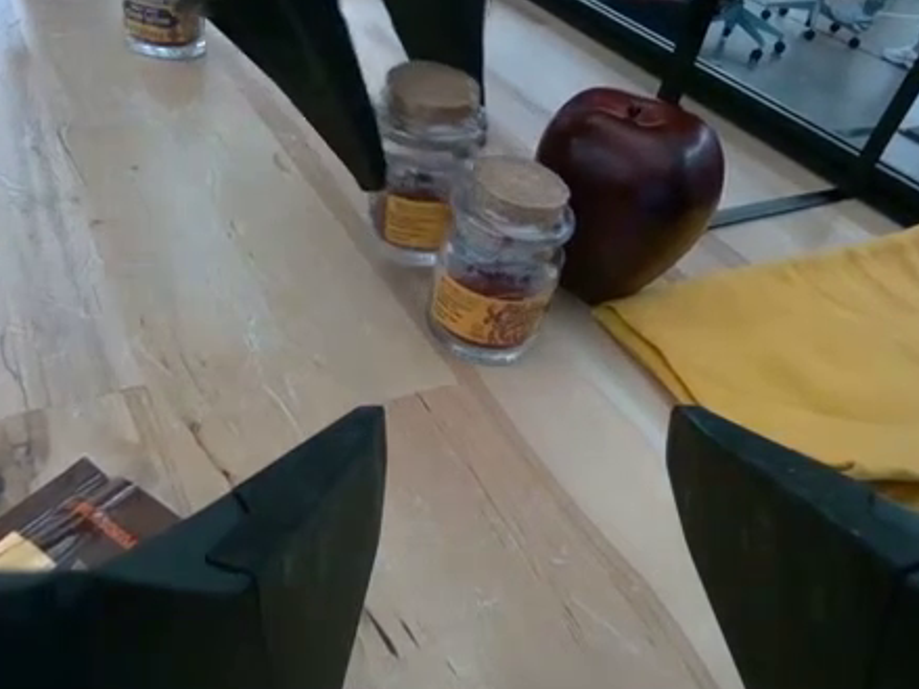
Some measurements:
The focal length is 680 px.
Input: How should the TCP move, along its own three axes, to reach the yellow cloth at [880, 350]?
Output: Right 6.0 inches, down 2.0 inches and forward 6.1 inches
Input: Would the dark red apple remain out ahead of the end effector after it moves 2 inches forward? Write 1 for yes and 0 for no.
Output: 1
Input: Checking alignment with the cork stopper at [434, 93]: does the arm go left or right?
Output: Left
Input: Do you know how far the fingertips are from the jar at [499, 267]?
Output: 4.1 inches
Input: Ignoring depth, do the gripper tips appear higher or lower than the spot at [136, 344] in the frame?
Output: Lower
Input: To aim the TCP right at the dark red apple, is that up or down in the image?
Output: Up
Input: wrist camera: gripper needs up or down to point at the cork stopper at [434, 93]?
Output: Up
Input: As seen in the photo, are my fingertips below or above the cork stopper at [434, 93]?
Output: Below
